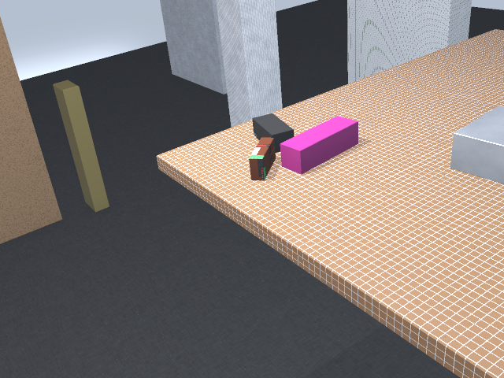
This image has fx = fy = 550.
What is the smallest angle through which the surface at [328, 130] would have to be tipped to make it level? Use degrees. 1
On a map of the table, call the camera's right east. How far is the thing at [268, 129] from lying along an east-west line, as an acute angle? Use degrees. 68
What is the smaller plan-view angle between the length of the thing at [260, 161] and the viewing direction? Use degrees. 18
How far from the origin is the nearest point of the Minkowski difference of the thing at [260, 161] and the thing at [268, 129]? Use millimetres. 18
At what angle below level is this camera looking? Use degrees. 29
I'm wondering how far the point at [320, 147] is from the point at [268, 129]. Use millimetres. 108
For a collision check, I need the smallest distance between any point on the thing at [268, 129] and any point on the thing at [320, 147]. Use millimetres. 32
